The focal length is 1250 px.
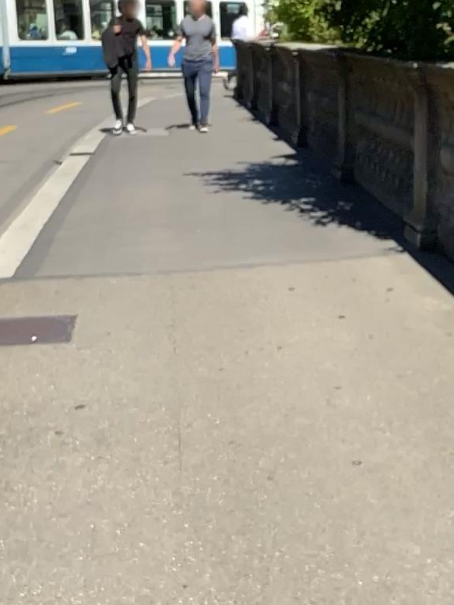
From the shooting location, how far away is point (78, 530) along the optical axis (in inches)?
135

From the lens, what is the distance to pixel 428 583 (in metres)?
2.98

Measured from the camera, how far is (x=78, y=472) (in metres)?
3.84

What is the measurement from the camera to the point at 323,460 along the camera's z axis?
3.81 meters

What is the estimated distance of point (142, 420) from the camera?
4.27m

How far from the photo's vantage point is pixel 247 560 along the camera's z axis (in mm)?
3184
